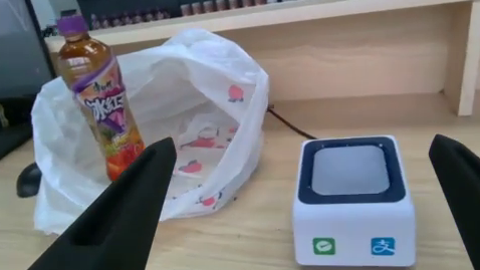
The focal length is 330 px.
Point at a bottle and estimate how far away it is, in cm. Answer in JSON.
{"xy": [101, 95], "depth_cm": 39.2}
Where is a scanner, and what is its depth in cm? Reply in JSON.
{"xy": [354, 202], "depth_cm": 26.1}
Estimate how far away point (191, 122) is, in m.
0.59
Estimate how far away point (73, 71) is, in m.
0.37
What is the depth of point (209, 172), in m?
0.46
